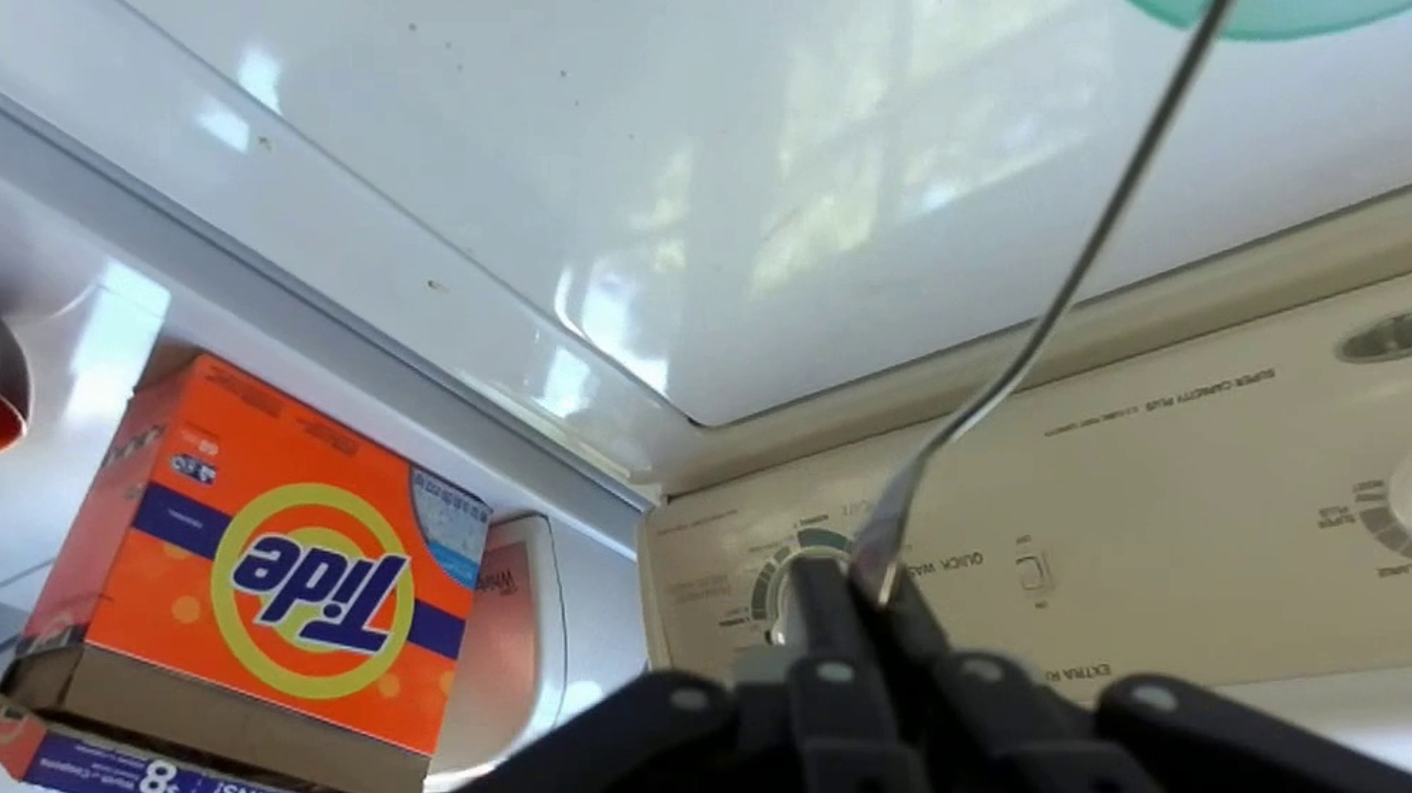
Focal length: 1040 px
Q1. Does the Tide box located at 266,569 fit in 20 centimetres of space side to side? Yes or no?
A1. No.

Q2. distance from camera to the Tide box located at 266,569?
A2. I'd estimate 61.0 centimetres.

